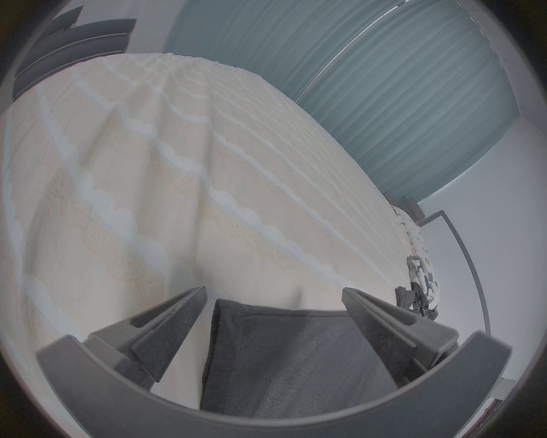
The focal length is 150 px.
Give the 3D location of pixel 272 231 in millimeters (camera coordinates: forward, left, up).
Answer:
(149, 1, -12)

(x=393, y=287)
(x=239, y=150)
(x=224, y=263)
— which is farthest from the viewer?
(x=393, y=287)

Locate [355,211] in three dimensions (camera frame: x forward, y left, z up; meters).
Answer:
(0.349, -0.212, 0.020)

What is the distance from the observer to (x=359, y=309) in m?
0.067

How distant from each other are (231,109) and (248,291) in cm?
29.7

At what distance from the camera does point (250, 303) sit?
9.9 centimetres

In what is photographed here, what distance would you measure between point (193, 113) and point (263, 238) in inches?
7.60

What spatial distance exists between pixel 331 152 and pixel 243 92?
388 millimetres

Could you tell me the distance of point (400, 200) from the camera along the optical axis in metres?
1.410

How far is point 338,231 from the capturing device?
234 mm

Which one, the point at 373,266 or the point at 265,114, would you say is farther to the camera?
the point at 265,114

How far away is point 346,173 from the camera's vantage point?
50.1cm

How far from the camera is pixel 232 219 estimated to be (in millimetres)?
126

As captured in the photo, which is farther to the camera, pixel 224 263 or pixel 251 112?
pixel 251 112

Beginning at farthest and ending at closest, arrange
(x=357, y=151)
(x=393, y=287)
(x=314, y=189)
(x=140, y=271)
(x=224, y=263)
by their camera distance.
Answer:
(x=357, y=151) > (x=393, y=287) > (x=314, y=189) > (x=224, y=263) > (x=140, y=271)

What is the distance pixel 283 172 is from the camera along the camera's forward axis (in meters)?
0.220

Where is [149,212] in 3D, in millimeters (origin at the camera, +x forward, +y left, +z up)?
(84, 86, 4)

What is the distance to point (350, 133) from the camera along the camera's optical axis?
1079 millimetres

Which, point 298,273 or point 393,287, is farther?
point 393,287

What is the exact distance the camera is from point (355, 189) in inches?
18.24

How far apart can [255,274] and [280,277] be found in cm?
2.6

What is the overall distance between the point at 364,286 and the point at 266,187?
8.66 inches

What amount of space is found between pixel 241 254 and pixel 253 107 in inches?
13.74
